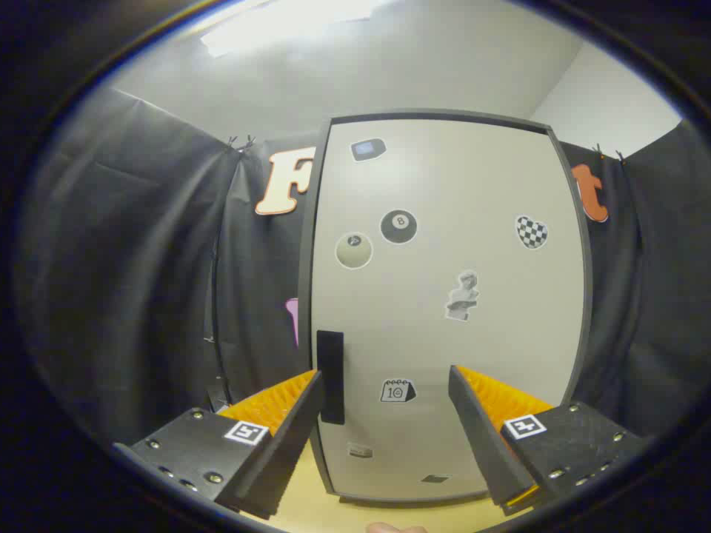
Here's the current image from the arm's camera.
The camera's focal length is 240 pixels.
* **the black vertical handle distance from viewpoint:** 24 centimetres
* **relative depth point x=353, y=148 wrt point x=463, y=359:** 8 centimetres
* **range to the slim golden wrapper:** slim golden wrapper not found
